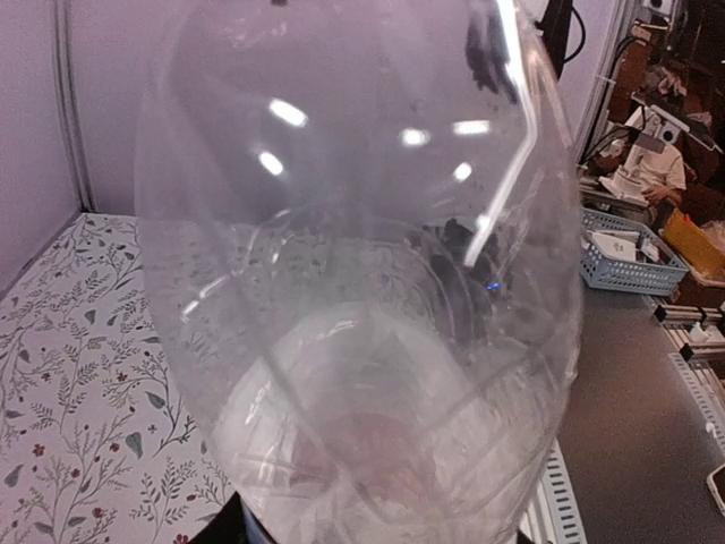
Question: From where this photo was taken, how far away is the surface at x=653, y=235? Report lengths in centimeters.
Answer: 76.9 centimeters.

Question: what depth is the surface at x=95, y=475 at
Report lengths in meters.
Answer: 0.295 meters.

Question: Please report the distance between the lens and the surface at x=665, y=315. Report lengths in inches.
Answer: 24.1 inches.

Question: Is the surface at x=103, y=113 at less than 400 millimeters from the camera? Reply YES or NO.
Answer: NO.

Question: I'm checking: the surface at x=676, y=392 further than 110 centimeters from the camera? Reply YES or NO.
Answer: NO.

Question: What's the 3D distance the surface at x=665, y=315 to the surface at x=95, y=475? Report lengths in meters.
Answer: 0.958 meters.

